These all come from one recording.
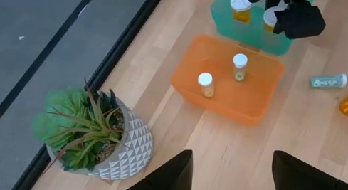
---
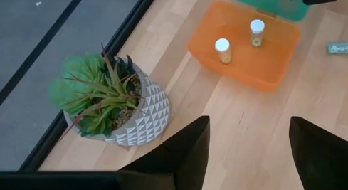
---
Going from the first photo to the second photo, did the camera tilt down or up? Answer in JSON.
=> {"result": "down"}
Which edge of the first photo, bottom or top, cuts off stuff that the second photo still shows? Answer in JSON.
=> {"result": "bottom"}
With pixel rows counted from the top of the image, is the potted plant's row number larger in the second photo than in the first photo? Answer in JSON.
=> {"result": "no"}
